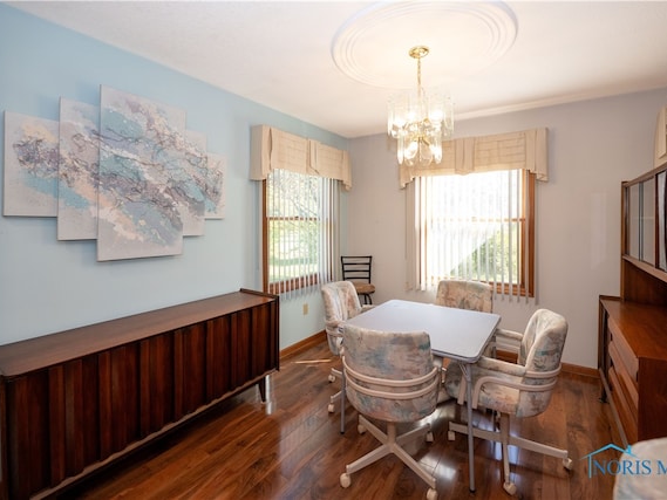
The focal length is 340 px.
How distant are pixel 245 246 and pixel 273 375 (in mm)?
1268

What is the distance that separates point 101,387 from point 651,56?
13.1 feet

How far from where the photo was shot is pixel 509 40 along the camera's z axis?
2050 millimetres

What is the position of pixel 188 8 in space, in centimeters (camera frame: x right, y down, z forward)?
(-78, -130, 182)

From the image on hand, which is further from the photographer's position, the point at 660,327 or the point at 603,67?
the point at 603,67

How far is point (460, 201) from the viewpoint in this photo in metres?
3.75

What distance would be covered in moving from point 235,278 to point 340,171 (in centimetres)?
196

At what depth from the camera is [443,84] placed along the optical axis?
9.18 feet

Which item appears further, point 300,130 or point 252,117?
point 300,130

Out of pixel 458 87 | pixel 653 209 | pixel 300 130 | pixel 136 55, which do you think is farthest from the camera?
pixel 300 130

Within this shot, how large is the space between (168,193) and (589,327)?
389 centimetres

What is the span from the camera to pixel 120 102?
218 centimetres

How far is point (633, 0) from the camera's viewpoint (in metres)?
1.72

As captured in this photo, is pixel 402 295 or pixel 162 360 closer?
pixel 162 360

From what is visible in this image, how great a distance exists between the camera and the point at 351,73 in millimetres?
2530

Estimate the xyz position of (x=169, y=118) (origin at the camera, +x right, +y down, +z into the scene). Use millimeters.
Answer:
(-1199, -961, 2471)

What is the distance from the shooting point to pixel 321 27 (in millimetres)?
1978

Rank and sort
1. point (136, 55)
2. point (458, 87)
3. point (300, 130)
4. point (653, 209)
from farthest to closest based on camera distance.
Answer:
point (300, 130)
point (458, 87)
point (136, 55)
point (653, 209)

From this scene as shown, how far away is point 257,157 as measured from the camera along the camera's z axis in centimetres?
316

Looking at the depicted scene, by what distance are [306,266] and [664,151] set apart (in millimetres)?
3334

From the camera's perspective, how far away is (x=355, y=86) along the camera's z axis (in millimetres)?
2837

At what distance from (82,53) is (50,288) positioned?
1.42 metres

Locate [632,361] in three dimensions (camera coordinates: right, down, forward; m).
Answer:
(1.56, 0.58, 1.73)
